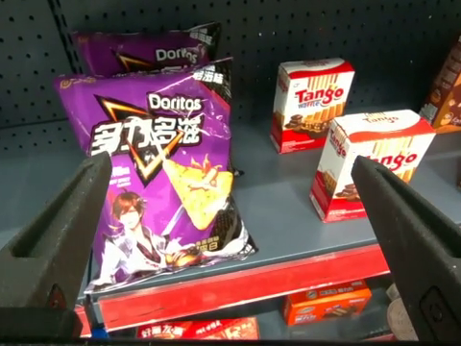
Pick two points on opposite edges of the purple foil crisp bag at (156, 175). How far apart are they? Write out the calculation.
Physical size ≈ 21.8 cm
Edges: (143, 73), (169, 272)
Size in the image = √((169 - 143)² + (272 - 73)²) = 201 px
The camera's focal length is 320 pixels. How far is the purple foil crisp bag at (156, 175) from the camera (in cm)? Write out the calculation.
Depth = focal length × physical size / size in the image = 320 × 21.8 / 201 = 34.7 cm
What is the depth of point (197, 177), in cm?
33.4
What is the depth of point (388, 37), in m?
0.53
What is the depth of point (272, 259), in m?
0.38
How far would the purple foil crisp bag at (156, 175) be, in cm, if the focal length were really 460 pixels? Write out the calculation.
Depth = focal length × physical size / size in the image = 460 × 21.8 / 201 = 49.9 cm
